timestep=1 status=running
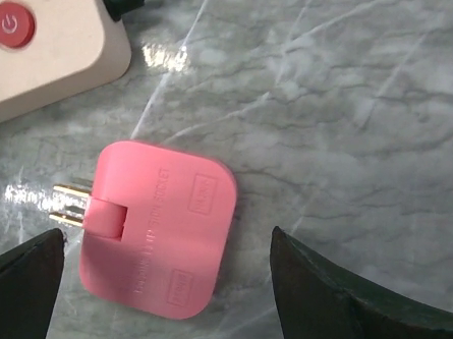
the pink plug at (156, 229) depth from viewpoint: 153 millimetres
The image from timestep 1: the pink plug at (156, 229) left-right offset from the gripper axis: 3 millimetres left
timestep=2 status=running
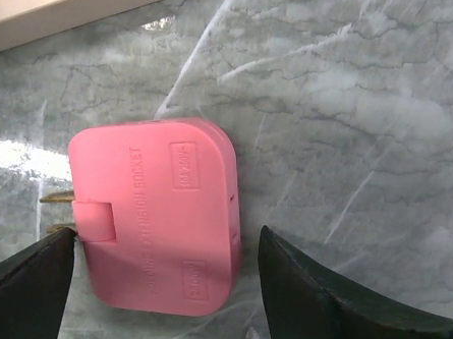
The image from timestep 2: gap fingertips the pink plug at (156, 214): 21 millimetres
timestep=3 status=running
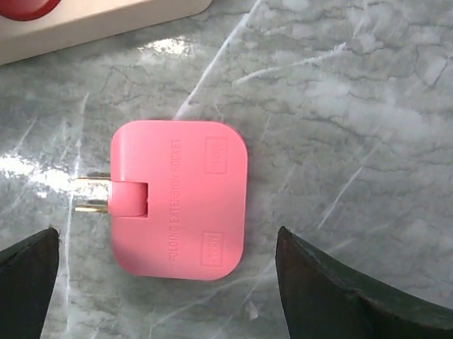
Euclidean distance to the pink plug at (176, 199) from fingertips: 20 millimetres
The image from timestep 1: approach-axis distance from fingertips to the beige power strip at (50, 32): 46 millimetres
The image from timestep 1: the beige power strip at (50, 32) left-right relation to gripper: Left
